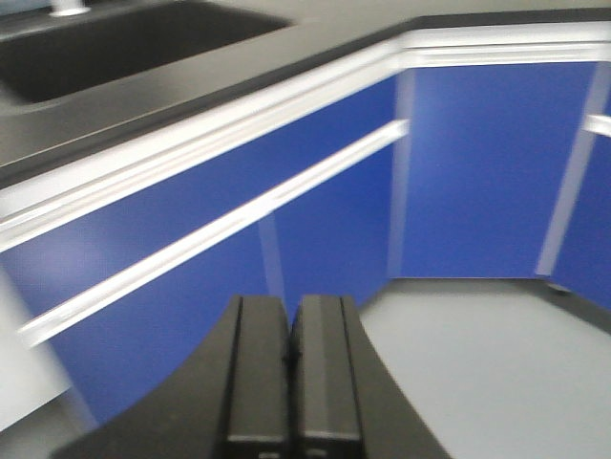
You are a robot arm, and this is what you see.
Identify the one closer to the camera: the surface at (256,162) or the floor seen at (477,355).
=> The surface at (256,162).
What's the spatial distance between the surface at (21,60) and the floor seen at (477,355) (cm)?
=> 122.8 centimeters.
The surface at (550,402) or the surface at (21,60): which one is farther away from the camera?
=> The surface at (550,402).
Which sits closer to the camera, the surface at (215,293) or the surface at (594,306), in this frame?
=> The surface at (215,293).
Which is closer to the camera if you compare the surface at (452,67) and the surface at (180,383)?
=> The surface at (180,383).
